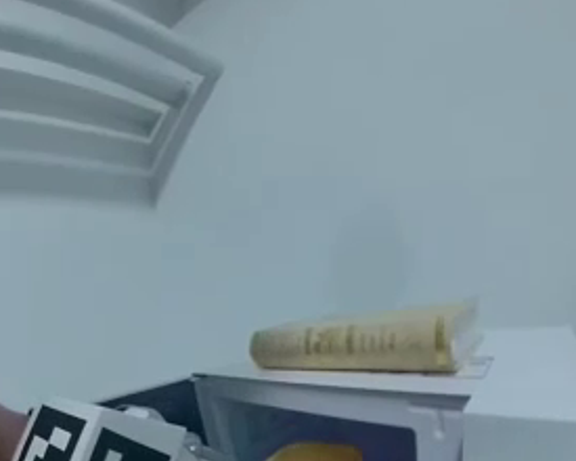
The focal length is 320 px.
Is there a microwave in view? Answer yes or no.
yes

